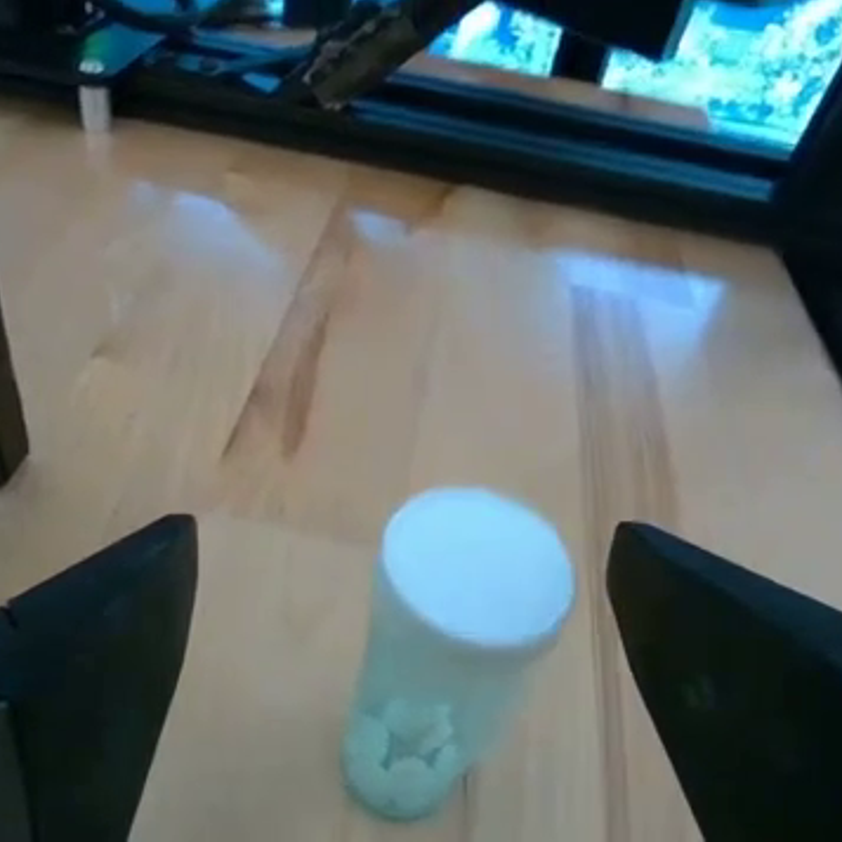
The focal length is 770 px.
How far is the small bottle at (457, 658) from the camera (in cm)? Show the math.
Physical size: about 2.2 cm
Edges: (369, 641), (524, 671)
Apparent size = sqrt((524 - 369)^2 + (671 - 641)^2) = 158 px
Distance from the camera = focal length * physical size / apparent size = 770 * 2.2 / 158 = 10.7 cm
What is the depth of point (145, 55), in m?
0.338
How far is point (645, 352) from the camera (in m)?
0.257
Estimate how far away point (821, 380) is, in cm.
26.0
